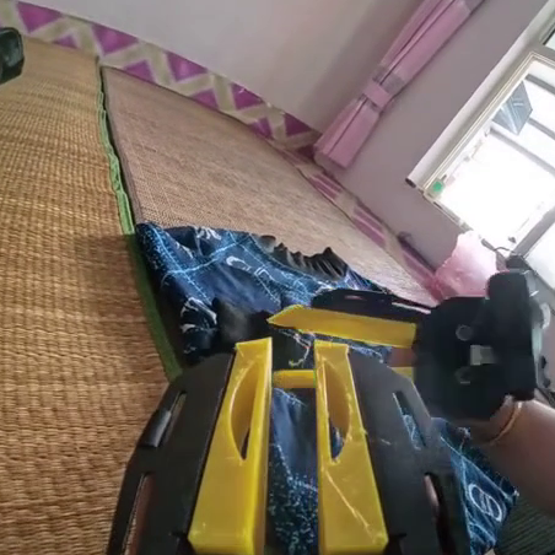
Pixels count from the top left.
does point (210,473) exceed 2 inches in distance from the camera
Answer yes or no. Yes
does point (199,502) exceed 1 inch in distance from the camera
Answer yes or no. Yes
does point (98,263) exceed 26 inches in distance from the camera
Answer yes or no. No
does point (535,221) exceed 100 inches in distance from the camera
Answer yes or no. No
